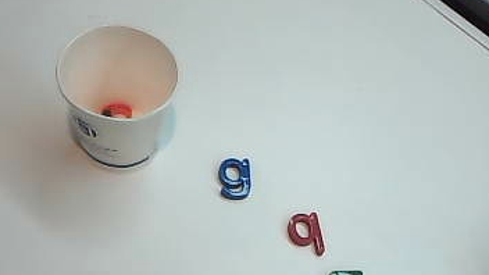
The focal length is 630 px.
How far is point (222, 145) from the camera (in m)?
0.477
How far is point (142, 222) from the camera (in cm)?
42.9
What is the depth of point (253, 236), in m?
0.443
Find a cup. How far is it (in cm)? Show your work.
Location: (117, 71)
Edges: (117, 25), (117, 167)
Size in the image = 167 − 25 = 142 px
Physical size ≈ 9.5 cm
Distance = focal length × physical size ÷ size in the image = 630 × 9.5 ÷ 142 = 42.1 cm
